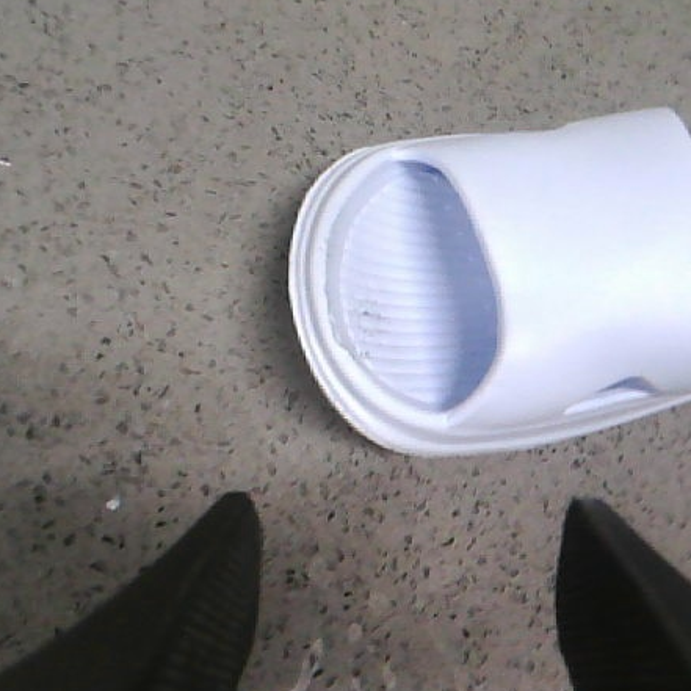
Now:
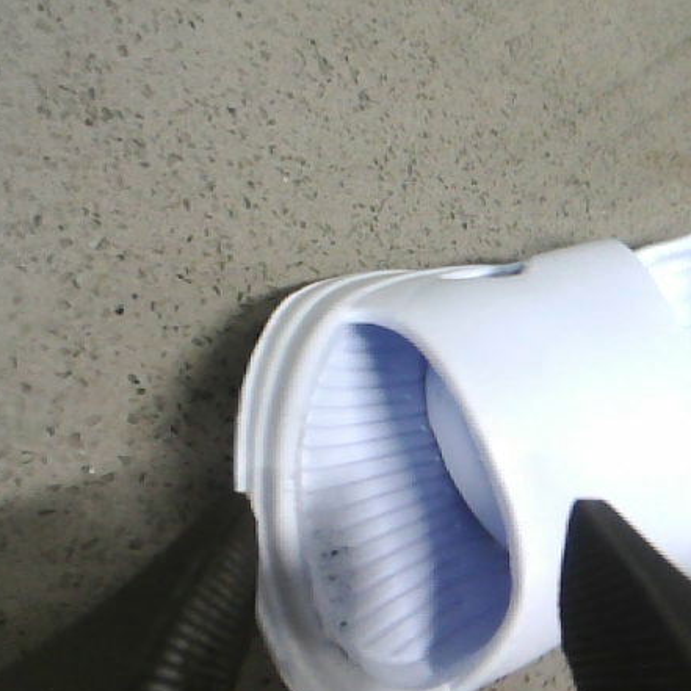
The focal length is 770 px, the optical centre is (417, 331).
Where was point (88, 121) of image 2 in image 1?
out of view
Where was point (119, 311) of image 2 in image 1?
[269, 88]
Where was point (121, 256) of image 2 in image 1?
[274, 55]
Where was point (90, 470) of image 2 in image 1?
[239, 176]
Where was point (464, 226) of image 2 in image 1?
[564, 76]
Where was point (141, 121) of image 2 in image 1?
out of view
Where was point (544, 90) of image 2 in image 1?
out of view
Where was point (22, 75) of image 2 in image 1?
out of view
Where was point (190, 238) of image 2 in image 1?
[324, 51]
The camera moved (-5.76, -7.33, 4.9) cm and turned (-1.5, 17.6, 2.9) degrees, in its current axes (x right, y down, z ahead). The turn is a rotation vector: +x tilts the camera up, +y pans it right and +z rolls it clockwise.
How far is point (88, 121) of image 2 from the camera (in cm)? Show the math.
Same point in image 1: out of view, so can't triangulate
Depth ≈ 17.6 cm
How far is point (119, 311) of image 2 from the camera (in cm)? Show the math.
Same point in image 1: (269, 88)
Lens distortion: small
Corrected for the turn = (269, 88) rotated by (1.5, -17.6, -2.9) degrees = (-19, 50)
Shift in y = 50 - 311 = -261 px
Pixels from centre = 50 - 331 = -281 px
Depth = (focal length * move down - pixels from centre * move ahead) / shift = (770 * (-7.33) - (-281) * 4.9) / (-261) = (-5644.1 - (-1376.9)) / (-261) = -4267.2 / (-261) = 16.3 cm
